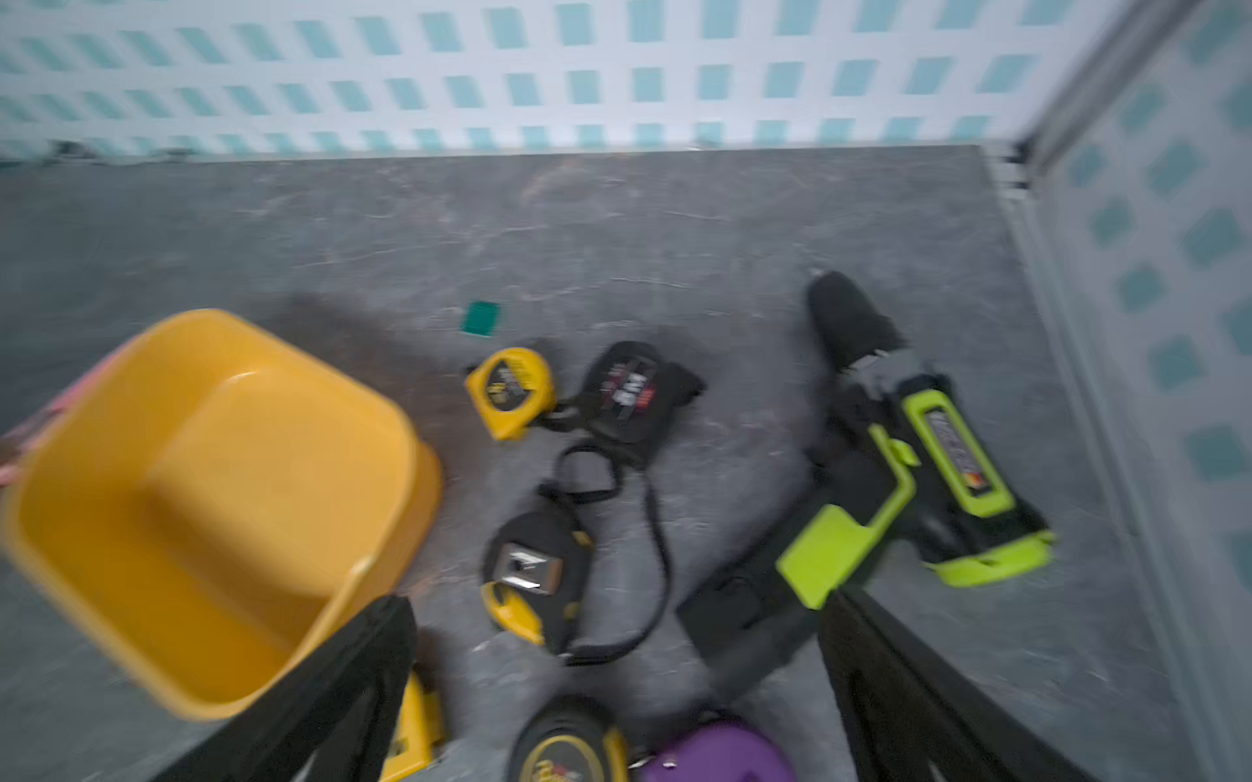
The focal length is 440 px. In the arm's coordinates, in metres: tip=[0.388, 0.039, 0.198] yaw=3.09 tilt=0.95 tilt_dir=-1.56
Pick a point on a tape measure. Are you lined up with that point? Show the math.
Tape measure: pixel (571, 742)
Spot straight below the gripper: (643, 626)
Gap right in the picture ≈ -0.037 m
Gap up in the picture ≈ -0.049 m
Picture right, in the arm's axes = (cos(yaw), sin(yaw)) = (cos(3.09), sin(3.09)) = (-0.999, 0.052)
Picture up, in the arm's axes = (-sin(yaw), cos(yaw)) = (-0.052, -0.999)
Move = gap right × picture right + gap up × picture up = -0.037 × (-0.999, 0.052) + (-0.049) × (-0.052, -0.999) = (0.040, 0.047) m
Goal = tip + move = (0.388, 0.039) + (0.040, 0.047) = (0.428, 0.086) m
Length of the move = √(0.040² + 0.047²) = 0.062 m
Lined up (within 0.02 m)? 0.062 ≥ 0.02, so no
